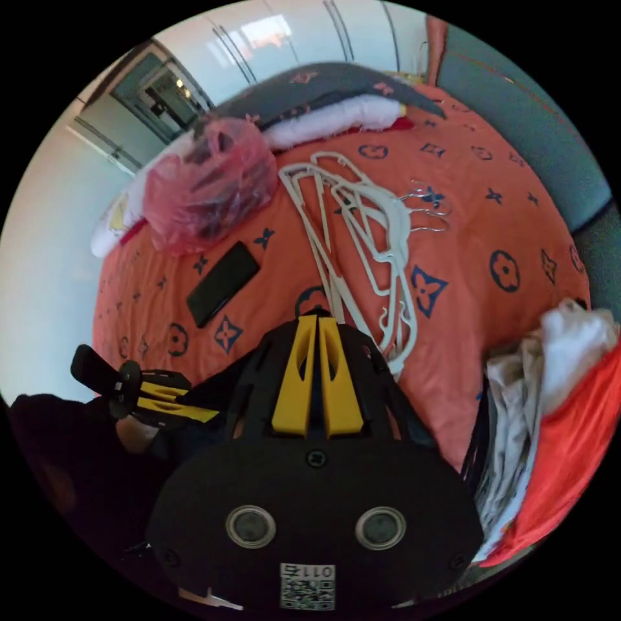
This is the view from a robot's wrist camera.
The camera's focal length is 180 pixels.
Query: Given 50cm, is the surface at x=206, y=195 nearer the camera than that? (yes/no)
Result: Yes.
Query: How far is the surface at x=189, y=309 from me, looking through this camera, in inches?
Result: 15.7in.
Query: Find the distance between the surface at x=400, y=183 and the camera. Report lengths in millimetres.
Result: 310mm.
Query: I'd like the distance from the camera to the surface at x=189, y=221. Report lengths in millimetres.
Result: 327mm.
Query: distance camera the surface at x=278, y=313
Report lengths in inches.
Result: 13.1in.
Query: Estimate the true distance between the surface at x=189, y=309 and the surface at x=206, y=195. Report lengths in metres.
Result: 0.273m.
